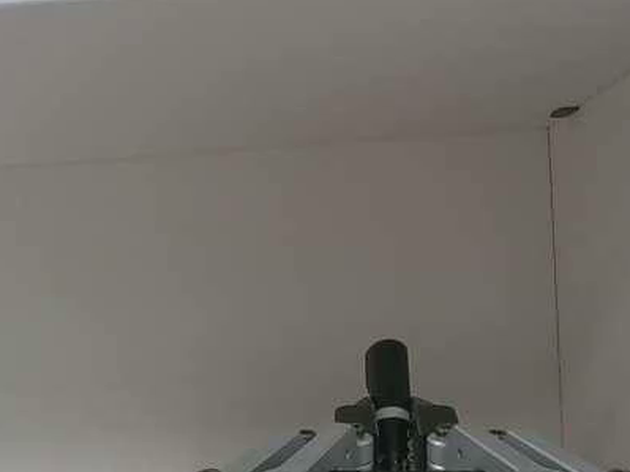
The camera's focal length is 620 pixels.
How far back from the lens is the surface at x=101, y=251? Looks like 35.7 centimetres.
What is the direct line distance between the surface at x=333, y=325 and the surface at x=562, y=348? Just about 12.5 centimetres.
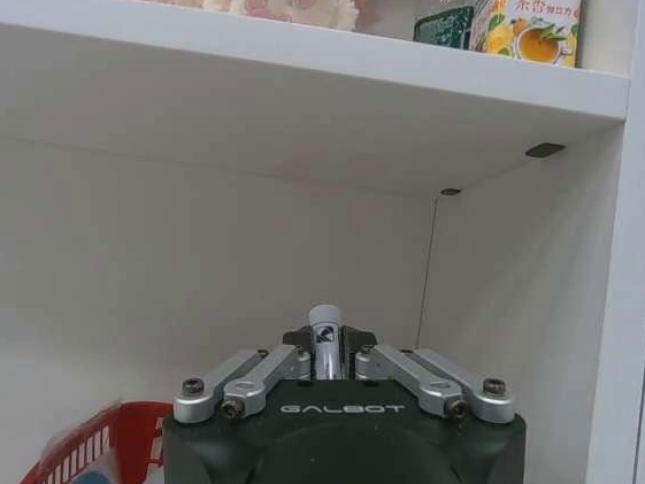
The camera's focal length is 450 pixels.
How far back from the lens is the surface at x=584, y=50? Looks like 21.3 centimetres.
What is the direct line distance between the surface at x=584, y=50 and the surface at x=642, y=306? Just about 12.1 centimetres.
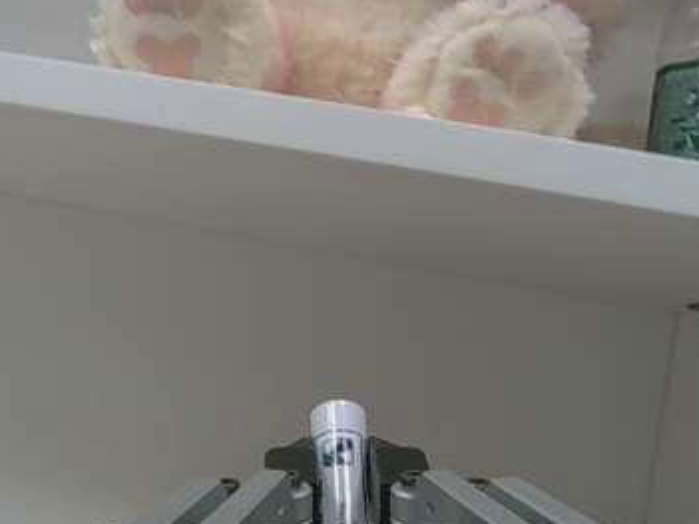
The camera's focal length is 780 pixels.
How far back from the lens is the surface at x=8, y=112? Looks like 27.5 centimetres.
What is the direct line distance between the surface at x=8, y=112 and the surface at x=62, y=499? Just about 28.9 centimetres.
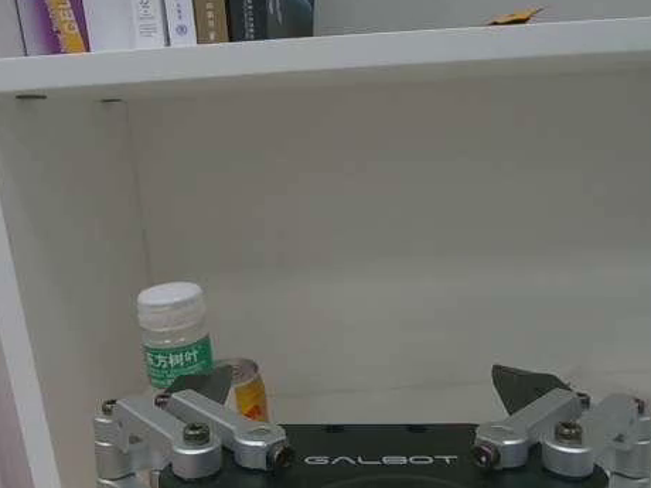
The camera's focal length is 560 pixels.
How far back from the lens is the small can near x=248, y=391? Looks like 45.5 centimetres.
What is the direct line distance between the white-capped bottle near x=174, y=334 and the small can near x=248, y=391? Just about 14.3 centimetres.
